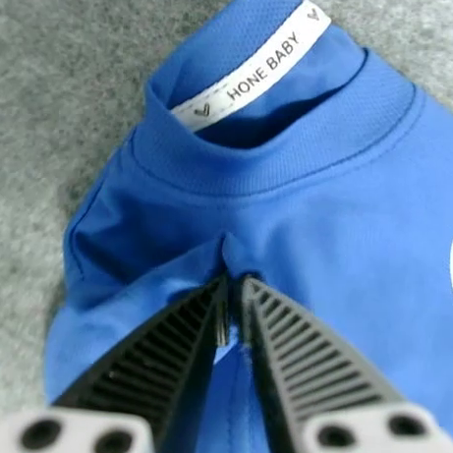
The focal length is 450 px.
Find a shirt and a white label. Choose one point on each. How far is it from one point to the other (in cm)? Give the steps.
Shirt: at (329, 212), depth ≈ 15.2 cm
White label: at (251, 69), depth ≈ 13.9 cm
Difference in the image plane ≈ 5.2 cm
Depth difference = 15.2 − 13.9 = 1.3 cm
Total distance = √(difference in the image plane² + depth difference²) = √(5.2² + 1.3²) = 5.4 cm
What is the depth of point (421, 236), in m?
0.158
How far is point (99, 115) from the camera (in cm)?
15.2
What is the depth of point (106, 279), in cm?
14.4
